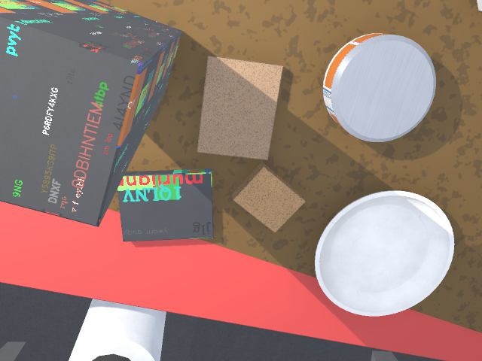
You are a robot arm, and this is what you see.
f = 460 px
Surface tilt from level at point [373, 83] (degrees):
0 degrees
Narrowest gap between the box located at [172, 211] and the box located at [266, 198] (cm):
2 centimetres
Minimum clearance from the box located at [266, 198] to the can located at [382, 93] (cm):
7 centimetres
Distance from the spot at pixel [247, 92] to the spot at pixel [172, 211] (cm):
12 centimetres
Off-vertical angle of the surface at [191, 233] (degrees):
90 degrees
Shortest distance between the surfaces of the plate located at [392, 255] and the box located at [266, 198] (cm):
3 centimetres
